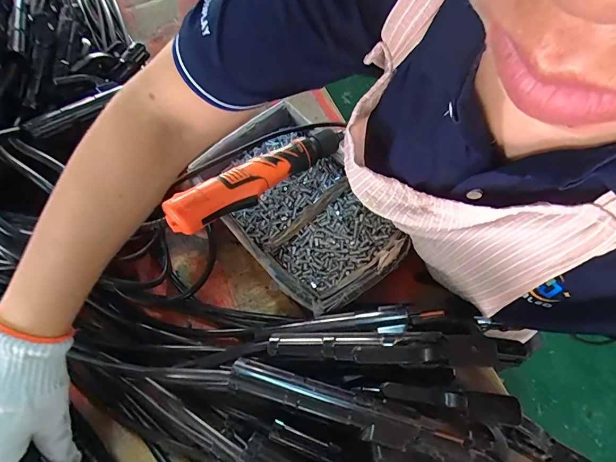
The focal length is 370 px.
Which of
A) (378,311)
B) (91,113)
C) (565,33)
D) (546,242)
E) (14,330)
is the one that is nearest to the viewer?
(565,33)

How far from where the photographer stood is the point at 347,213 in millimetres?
466

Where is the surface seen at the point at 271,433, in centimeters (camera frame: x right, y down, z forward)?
(-3.2, 17.7, 32.2)

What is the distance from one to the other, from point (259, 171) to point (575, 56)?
0.362 meters

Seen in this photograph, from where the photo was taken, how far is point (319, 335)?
343mm

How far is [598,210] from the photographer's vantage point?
7.92 inches

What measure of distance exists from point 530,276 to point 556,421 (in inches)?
42.43

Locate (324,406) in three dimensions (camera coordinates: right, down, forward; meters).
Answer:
(0.013, 0.140, 0.293)

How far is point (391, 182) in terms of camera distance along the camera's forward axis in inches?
11.70

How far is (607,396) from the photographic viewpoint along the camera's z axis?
1049 millimetres

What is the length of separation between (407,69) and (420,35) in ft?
0.072

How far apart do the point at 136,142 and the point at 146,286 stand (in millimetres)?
188

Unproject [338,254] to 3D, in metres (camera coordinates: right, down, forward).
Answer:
(0.037, 0.029, 0.445)

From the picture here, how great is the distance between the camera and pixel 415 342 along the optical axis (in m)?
0.303

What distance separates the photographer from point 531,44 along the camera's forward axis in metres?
0.082

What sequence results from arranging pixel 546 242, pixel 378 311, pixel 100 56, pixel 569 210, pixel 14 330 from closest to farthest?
1. pixel 569 210
2. pixel 546 242
3. pixel 14 330
4. pixel 378 311
5. pixel 100 56

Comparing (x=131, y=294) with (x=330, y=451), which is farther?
(x=131, y=294)

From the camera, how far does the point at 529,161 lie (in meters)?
0.207

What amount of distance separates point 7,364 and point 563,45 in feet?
1.221

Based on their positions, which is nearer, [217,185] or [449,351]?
[449,351]

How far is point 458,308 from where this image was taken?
1.354ft

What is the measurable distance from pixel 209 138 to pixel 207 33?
3.60 inches

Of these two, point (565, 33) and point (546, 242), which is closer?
point (565, 33)
